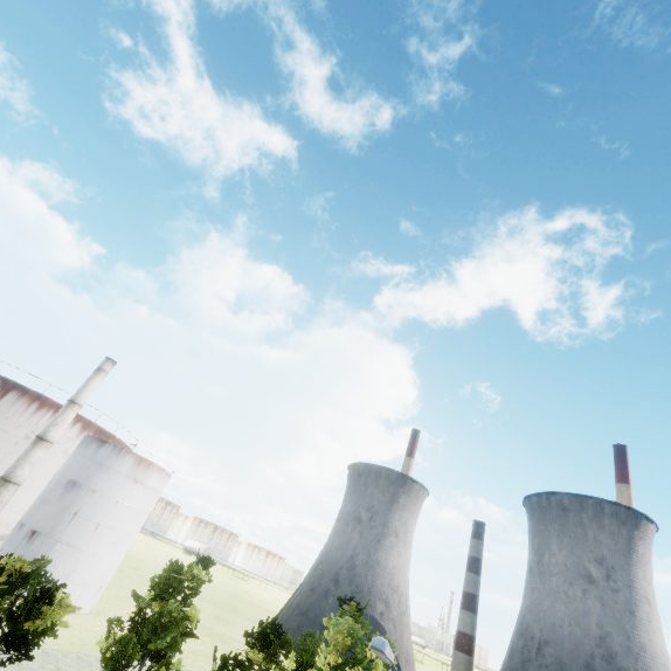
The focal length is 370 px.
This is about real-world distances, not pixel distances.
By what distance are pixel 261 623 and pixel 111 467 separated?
36.5 m

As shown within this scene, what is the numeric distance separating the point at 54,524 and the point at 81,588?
7.96 m

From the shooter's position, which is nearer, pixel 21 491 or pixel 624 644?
pixel 624 644

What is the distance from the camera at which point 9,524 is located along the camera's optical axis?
66725 millimetres

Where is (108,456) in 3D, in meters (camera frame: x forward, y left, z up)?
(48.50, 29.13, -15.63)

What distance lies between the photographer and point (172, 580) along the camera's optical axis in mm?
22262

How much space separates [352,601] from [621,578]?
258ft

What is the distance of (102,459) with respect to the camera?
48.2 m

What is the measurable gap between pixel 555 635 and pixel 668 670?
16.6m

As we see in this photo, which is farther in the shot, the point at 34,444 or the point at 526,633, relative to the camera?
the point at 526,633

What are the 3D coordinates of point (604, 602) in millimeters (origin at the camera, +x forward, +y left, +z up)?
(64492, -47169, -46811)

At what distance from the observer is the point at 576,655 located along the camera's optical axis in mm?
60638

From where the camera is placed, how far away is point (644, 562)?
69313 millimetres

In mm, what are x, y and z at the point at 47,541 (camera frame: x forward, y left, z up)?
(42887, 32582, -23457)

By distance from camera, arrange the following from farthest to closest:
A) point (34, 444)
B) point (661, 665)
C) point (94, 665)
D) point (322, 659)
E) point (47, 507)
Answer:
point (661, 665)
point (47, 507)
point (34, 444)
point (94, 665)
point (322, 659)

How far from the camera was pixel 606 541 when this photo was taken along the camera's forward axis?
70122 mm

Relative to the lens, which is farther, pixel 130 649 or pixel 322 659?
pixel 130 649

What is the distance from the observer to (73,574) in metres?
42.9

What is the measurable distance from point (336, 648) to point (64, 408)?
43.5 meters

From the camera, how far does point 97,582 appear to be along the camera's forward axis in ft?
148

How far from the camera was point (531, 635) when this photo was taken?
6724 cm

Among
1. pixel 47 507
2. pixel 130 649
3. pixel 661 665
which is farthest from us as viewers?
pixel 661 665

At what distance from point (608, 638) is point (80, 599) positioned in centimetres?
7910
